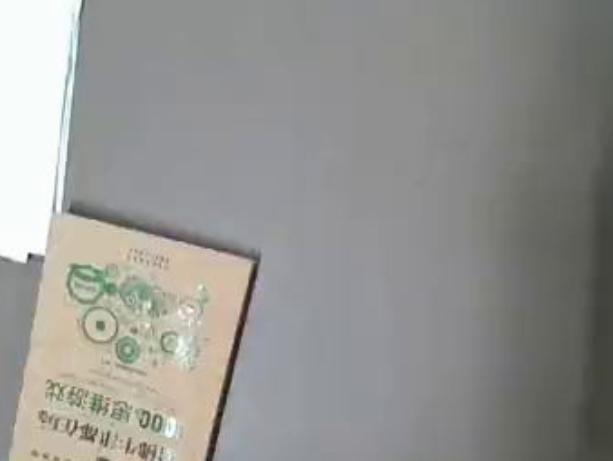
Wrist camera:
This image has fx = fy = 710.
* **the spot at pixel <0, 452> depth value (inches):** 24.4
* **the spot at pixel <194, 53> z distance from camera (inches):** 23.3
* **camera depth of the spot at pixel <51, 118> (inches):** 23.8
